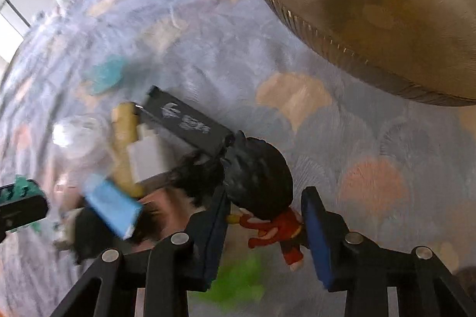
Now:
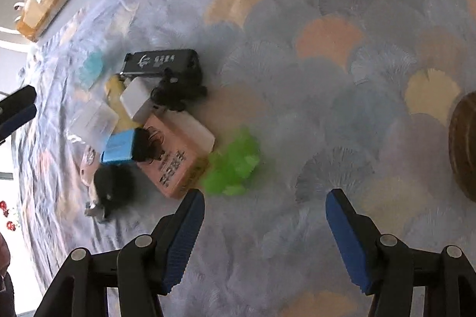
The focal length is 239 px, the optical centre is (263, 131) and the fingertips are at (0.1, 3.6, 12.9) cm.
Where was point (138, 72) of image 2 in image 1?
[157, 119]
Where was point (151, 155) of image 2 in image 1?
[146, 235]
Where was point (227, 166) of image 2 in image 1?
[225, 280]
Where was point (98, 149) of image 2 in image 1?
[83, 181]
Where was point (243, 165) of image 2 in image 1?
[244, 290]
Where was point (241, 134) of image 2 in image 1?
[253, 259]
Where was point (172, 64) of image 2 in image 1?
[203, 138]
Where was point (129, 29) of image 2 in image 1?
[166, 51]
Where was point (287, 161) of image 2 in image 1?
[284, 296]
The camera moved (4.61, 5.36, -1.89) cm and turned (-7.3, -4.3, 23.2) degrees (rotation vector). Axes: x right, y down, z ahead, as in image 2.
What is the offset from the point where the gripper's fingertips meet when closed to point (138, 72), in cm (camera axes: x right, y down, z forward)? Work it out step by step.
Same point in image 1: (157, 119)
Lens distortion: too large to triangulate
Depth by eye: about 18.9 cm
Right of the camera: about -11.3 cm
Down from the camera: about -5.3 cm
From the fingertips = (right, down, depth) - fingertips = (-11.3, -5.3, 18.9) - (0.1, 3.6, 12.9) = (-11.4, -8.9, 6.0) cm
Would the fingertips close on that exact spot? no
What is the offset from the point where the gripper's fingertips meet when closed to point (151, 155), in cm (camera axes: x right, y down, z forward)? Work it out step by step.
Same point in image 1: (146, 235)
Lens distortion: too large to triangulate
Depth by eye: about 15.8 cm
Right of the camera: about -8.0 cm
Down from the camera: about 1.7 cm
From the fingertips = (right, down, depth) - fingertips = (-8.0, 1.7, 15.8) - (0.1, 3.6, 12.9) = (-8.1, -1.9, 2.9) cm
Would the fingertips close on that exact spot? no
